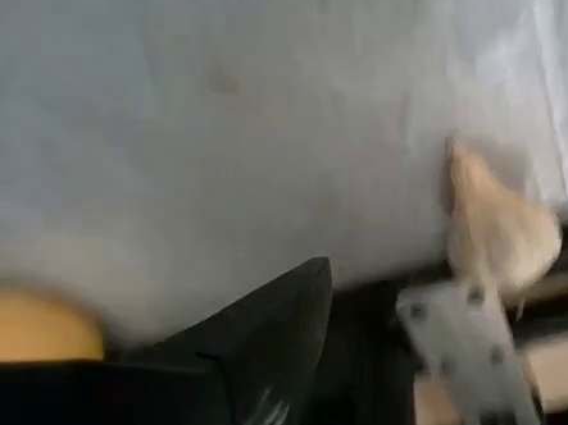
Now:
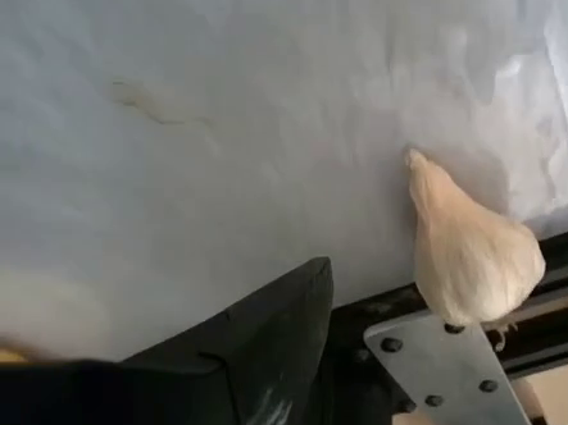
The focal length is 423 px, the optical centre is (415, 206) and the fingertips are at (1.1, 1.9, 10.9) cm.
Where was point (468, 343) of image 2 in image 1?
[486, 314]
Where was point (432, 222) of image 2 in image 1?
[470, 202]
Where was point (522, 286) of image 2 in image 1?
[545, 258]
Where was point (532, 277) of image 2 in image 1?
[553, 253]
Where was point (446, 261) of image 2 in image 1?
[482, 235]
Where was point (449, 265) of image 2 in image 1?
[484, 238]
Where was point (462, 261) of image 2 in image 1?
[495, 235]
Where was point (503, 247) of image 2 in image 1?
[530, 226]
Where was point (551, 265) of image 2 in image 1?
[565, 245]
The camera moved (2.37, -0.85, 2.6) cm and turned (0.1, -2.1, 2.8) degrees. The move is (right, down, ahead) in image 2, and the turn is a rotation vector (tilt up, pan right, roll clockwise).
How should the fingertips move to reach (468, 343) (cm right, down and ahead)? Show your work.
Same point in image 1: (486, 314)
Lens distortion: small
With the camera's turn undone = (486, 314) rotated by (-0.1, 2.1, -2.8) degrees = (507, 312)
Disparity in x = 507 - 468 = 39 px
Pixels from centre = 507 - 415 = 92 px
Depth = (focal length · move right - pixels from centre · move ahead) / disparity = (423 · 2.37 - 92 · 2.6) / 39 = (1002.51 - 239.2) / 39 = 763.31 / 39 = 19.6 cm
Right of the camera = (x - centre x) · depth / focal length = (468 - 415) · 19.6 / 423 = 2.5 cm
Down from the camera = (y - centre y) · depth / focal length = (343 - 206) · 19.6 / 423 = 6.3 cm
From the fingertips = (right, down, depth) - fingertips = (2.5, 6.3, 19.6) - (1.1, 1.9, 10.9) = (1.4, 4.4, 8.7) cm
Would closing now pinch that exact spot? no
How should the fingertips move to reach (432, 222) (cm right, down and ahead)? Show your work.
Same point in image 1: (470, 202)
Lens distortion: small
With the camera's turn undone = (470, 202) rotated by (-0.1, 2.1, -2.8) degrees = (486, 200)
Disparity in x = 486 - 432 = 54 px
Pixels from centre = 486 - 415 = 71 px
Depth = (focal length · move right - pixels from centre · move ahead) / disparity = (423 · 2.37 - 71 · 2.6) / 54 = (1002.51 - 184.6) / 54 = 817.91 / 54 = 15.1 cm
Right of the camera = (x - centre x) · depth / focal length = (432 - 415) · 15.1 / 423 = 0.6 cm
Down from the camera = (y - centre y) · depth / focal length = (222 - 206) · 15.1 / 423 = 0.6 cm
From the fingertips = (right, down, depth) - fingertips = (0.6, 0.6, 15.1) - (1.1, 1.9, 10.9) = (-0.5, -1.3, 4.2) cm
Would closing now pinch that exact spot? no
